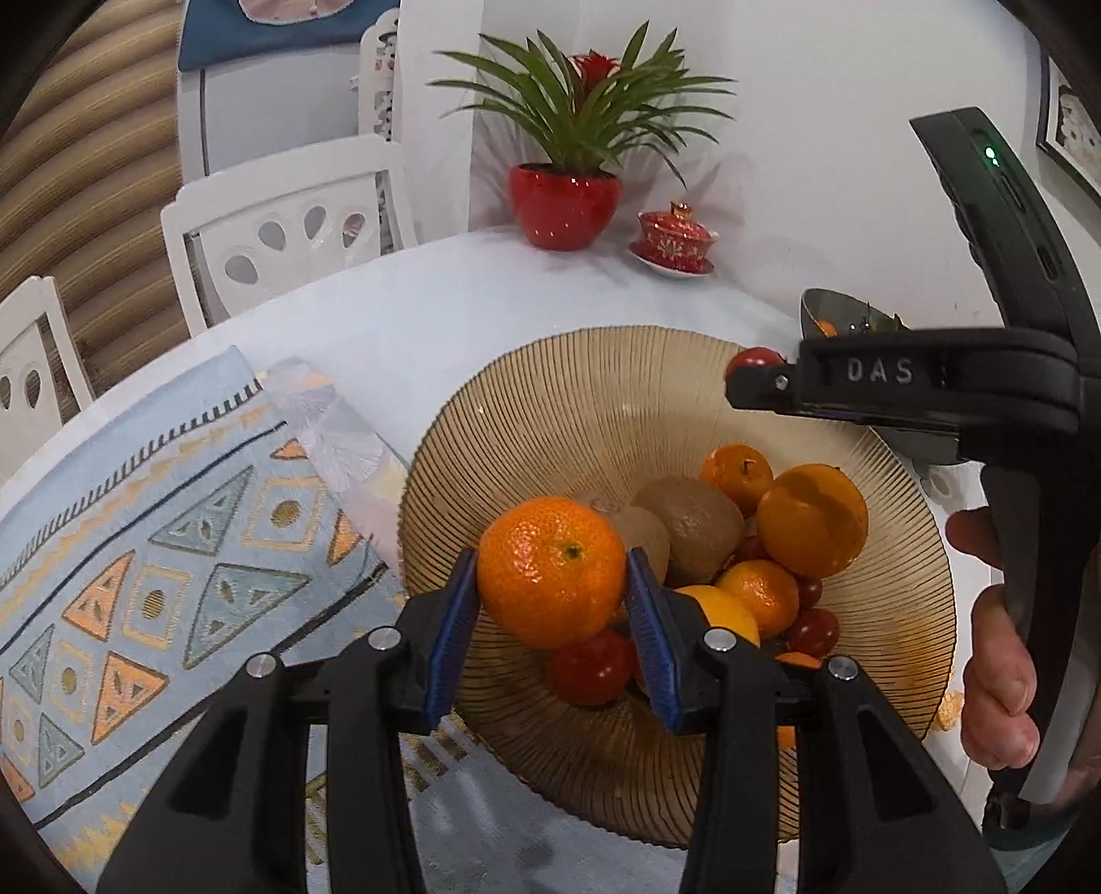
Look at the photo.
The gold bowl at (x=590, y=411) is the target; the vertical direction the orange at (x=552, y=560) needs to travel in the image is up.
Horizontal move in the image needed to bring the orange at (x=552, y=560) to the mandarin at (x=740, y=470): right.
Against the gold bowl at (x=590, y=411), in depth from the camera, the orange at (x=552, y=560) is closer.
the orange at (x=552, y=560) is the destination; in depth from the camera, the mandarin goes closer
